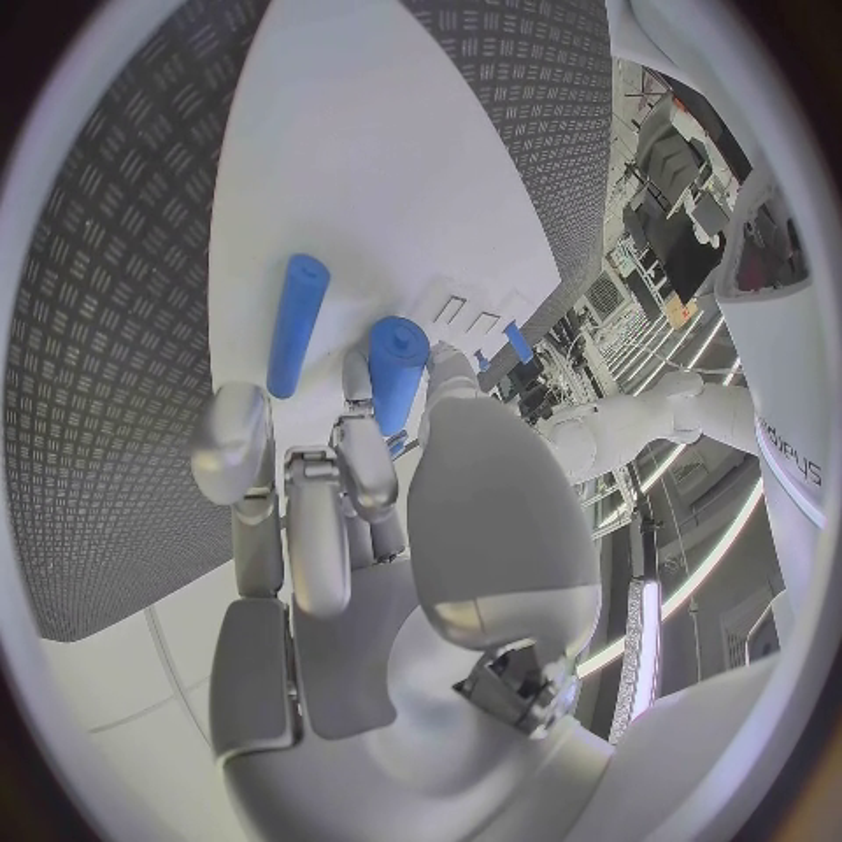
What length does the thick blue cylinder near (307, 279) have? 4.7 centimeters
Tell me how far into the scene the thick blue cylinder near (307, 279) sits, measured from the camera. 6.3 centimeters
